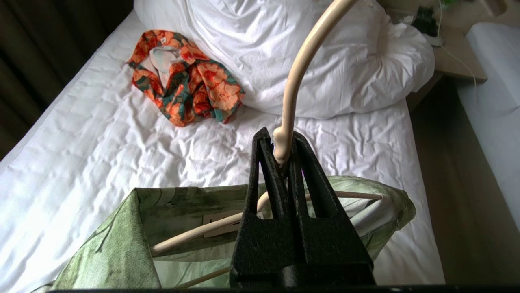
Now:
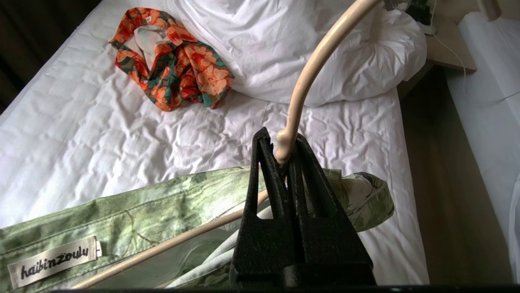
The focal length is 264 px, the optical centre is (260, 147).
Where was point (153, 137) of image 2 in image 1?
[167, 152]
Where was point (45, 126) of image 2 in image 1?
[67, 143]
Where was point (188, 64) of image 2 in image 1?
[201, 81]
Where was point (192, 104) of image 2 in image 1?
[205, 119]
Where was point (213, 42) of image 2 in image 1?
[224, 59]
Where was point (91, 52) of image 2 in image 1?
[110, 72]
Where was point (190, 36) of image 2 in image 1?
[202, 55]
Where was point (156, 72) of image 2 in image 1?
[170, 90]
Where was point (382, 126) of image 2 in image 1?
[392, 137]
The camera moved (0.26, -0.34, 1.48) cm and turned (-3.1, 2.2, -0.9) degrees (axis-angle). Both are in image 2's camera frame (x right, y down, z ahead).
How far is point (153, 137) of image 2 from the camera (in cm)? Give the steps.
Match in image 1: (167, 152)
Lens distortion: small
Without the rotation = (167, 152) rotated by (3.1, -2.2, 0.9) degrees = (155, 136)
Parallax in x = 155 - 153 = 2 px, too small to triangulate
Depth by eye ≈ 72.6 cm
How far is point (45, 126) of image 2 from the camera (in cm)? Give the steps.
Match in image 1: (67, 143)
Lens distortion: small
Without the rotation = (67, 143) rotated by (3.1, -2.2, 0.9) degrees = (51, 125)
Parallax in x = 51 - 45 = 6 px, too small to triangulate
Depth by eye ≈ 68.5 cm
